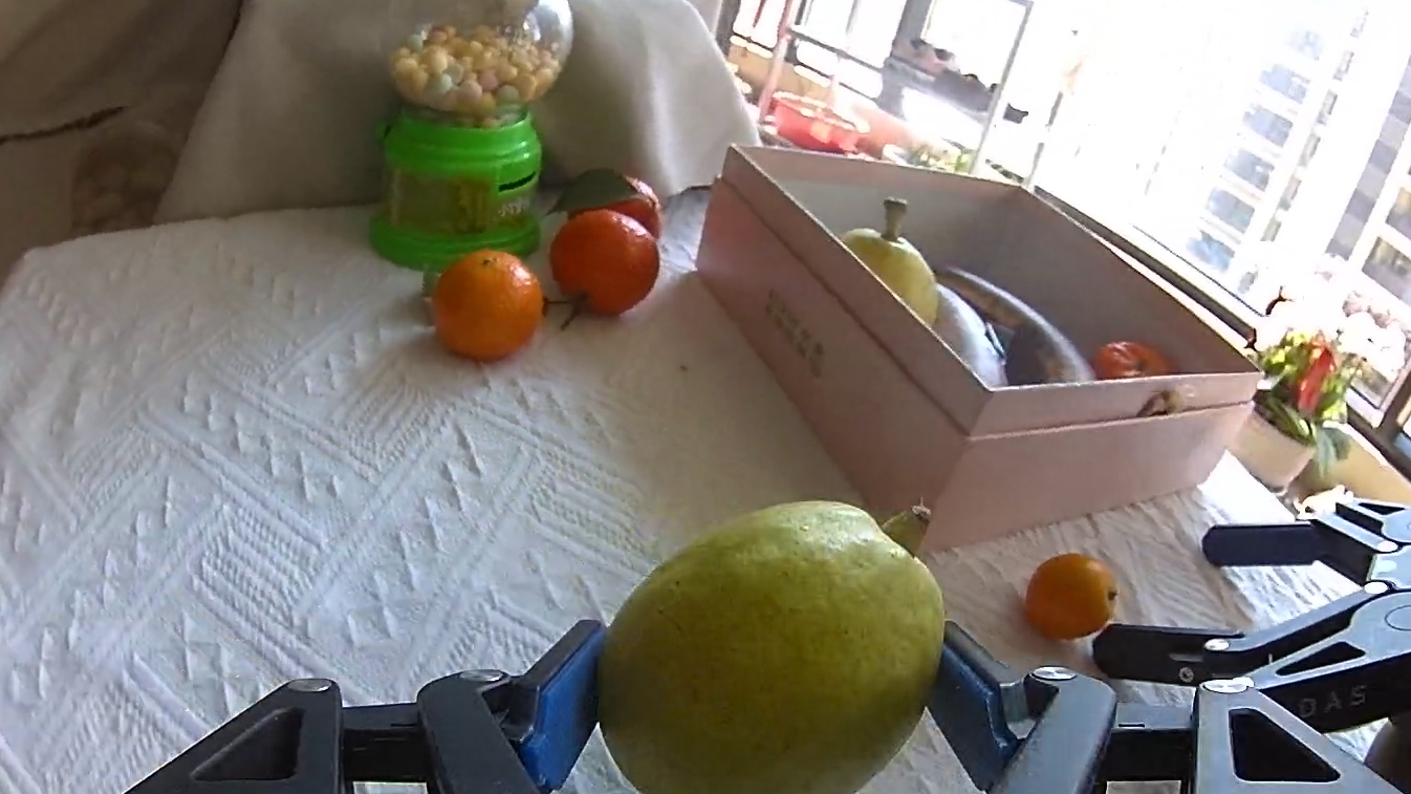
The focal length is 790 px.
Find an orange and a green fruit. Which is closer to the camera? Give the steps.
Orange: pixel (1070, 595), depth: about 23.2 cm
Green fruit: pixel (767, 670), depth: about 11.1 cm
Compare the depths: 11.1 < 23.2
Closer to the camera: green fruit
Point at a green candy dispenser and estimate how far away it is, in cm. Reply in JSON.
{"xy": [476, 31], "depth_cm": 28.4}
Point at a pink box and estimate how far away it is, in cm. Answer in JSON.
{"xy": [902, 414], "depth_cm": 25.3}
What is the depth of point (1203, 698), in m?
0.085
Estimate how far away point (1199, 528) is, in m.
0.319
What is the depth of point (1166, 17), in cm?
183.5
